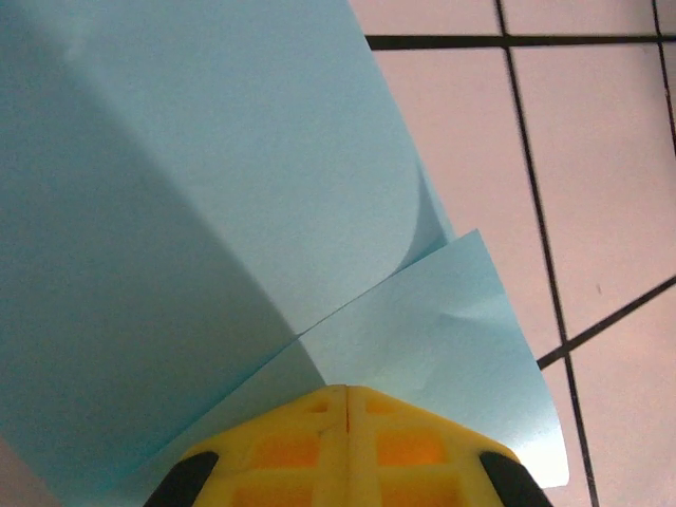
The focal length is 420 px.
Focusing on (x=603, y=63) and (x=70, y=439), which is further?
(x=603, y=63)

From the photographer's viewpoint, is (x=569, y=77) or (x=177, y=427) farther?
(x=569, y=77)

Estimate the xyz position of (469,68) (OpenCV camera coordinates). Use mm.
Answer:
(38, -54, 119)

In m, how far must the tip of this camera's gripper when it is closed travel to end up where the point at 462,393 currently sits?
0.04

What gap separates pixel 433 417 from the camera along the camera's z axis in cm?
7.6

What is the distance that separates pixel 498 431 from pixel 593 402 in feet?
0.17

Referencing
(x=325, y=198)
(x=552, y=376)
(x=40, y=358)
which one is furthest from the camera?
(x=552, y=376)

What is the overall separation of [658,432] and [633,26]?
0.16m

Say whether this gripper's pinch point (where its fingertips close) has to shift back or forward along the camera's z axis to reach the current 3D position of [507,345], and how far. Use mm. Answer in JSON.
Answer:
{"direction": "forward", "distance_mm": 25}

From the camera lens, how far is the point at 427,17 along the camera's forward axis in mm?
112

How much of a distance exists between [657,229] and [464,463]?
162 mm

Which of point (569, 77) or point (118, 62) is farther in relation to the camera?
point (569, 77)

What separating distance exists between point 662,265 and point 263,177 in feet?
0.57

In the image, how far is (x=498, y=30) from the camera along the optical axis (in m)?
0.13

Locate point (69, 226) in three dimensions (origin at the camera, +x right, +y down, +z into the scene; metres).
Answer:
(-0.046, -0.005, 0.071)

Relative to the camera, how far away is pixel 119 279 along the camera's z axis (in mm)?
75

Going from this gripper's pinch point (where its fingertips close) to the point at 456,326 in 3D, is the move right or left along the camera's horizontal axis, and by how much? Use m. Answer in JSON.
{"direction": "right", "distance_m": 0.031}

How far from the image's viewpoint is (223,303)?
84mm

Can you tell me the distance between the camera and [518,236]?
128mm

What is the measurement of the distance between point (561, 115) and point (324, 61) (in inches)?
3.55

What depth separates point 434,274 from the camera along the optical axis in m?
0.11

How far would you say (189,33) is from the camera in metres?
0.08

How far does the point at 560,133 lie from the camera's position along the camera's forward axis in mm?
140

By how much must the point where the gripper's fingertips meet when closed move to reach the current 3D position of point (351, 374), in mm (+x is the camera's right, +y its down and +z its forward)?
(2, -7, 2)

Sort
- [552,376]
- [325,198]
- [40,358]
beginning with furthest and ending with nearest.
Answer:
[552,376]
[325,198]
[40,358]

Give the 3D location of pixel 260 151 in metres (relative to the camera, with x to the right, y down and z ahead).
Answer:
(-0.016, -0.022, 0.089)
